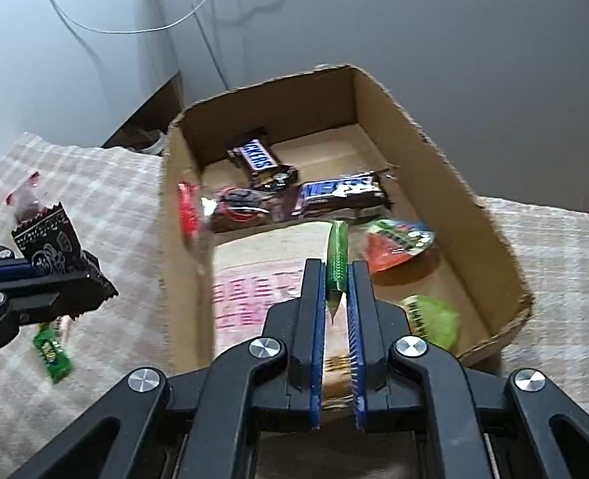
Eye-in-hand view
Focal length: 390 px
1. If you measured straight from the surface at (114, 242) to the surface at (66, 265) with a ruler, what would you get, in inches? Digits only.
6.5
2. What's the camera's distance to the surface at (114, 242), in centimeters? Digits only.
30.9
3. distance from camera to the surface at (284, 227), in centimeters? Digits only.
24.0
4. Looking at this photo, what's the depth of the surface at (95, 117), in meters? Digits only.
0.615
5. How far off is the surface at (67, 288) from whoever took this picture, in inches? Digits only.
5.7
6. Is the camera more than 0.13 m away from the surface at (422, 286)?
yep
